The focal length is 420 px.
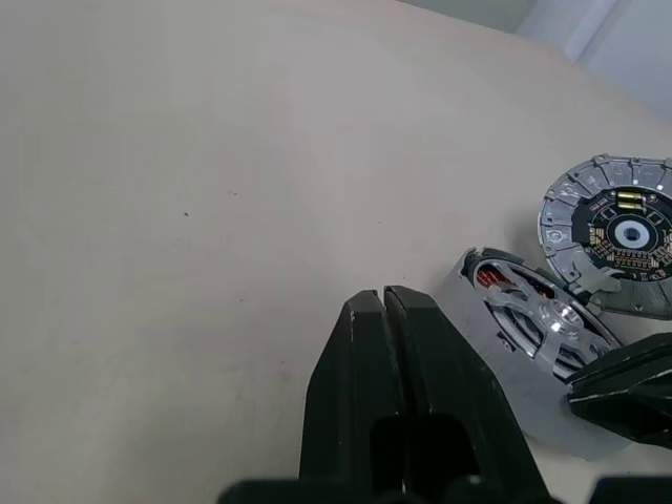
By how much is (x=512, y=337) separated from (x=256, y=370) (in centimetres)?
9.9

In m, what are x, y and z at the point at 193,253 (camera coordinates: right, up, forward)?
(-0.057, 0.001, 0.166)

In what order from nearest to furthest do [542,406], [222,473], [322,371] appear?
1. [322,371]
2. [222,473]
3. [542,406]

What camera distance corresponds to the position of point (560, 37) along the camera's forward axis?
0.947 m

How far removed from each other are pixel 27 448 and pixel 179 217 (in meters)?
0.097

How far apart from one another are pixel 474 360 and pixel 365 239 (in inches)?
5.46

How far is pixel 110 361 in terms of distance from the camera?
126mm

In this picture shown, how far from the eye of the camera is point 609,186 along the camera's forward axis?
214 mm

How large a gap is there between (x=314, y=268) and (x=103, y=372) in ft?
0.291

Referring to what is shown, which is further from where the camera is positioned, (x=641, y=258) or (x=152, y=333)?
(x=641, y=258)

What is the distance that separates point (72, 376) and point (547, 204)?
0.741ft

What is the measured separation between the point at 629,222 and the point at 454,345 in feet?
0.621

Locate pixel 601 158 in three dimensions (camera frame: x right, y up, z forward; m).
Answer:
(0.142, 0.053, 0.220)

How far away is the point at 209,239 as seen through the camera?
173 millimetres

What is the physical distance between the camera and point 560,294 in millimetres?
193

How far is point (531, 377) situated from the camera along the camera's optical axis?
6.18 inches

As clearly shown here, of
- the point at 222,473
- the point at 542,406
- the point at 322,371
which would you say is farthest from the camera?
the point at 542,406

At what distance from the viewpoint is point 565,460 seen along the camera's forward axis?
0.159m

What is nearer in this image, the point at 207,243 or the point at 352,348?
the point at 352,348

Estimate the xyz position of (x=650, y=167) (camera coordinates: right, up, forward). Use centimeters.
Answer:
(16.2, 4.6, 21.1)

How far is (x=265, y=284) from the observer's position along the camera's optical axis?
16.7 cm

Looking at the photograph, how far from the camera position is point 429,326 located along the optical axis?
0.075 meters

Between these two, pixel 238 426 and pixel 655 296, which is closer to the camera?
pixel 238 426
